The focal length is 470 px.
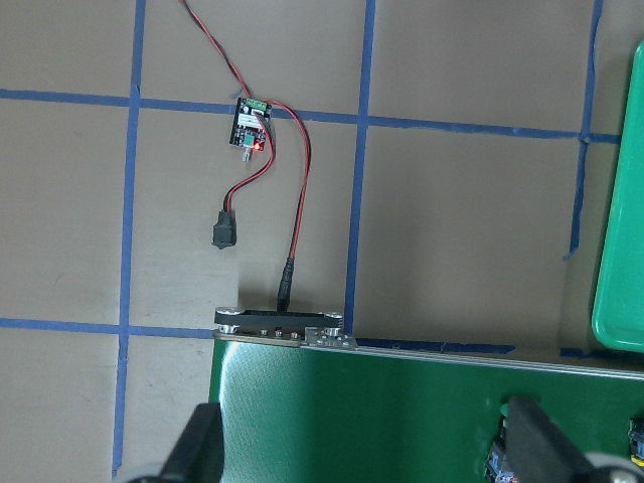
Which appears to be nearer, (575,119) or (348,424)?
(348,424)

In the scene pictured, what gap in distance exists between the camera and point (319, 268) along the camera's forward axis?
504 mm

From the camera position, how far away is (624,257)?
1.695 feet

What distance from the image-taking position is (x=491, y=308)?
1.691ft

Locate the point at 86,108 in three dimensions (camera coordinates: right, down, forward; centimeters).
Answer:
(-24.9, -14.1, 48.7)

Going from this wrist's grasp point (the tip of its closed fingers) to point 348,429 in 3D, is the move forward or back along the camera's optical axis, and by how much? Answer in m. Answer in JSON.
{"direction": "forward", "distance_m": 0.273}

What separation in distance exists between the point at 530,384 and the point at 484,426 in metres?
0.059

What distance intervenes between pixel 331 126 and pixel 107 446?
0.420 metres

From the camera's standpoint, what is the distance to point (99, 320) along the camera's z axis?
0.496 m

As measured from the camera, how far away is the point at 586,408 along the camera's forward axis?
1.461ft

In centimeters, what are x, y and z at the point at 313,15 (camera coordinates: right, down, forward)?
(-1.2, -24.1, 49.3)

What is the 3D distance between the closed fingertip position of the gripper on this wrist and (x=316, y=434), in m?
0.297

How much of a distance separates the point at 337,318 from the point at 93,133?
0.319m

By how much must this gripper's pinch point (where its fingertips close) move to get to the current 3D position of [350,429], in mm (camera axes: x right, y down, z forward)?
(12, 115, 273)

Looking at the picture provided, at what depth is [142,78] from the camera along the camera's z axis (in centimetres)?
48.8

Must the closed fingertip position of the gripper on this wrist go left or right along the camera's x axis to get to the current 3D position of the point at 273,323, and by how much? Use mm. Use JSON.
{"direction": "left", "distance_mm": 61}

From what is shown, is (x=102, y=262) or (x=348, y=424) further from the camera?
(x=102, y=262)

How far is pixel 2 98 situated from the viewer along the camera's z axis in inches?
18.98

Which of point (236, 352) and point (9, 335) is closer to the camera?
point (236, 352)

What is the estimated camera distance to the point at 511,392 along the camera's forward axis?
17.35 inches

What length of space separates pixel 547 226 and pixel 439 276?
133mm

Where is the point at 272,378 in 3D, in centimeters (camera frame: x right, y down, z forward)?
(-4.8, 12.4, 42.9)

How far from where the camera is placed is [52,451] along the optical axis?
0.499 metres

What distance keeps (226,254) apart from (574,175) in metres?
0.389

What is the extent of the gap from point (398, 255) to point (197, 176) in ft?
0.759
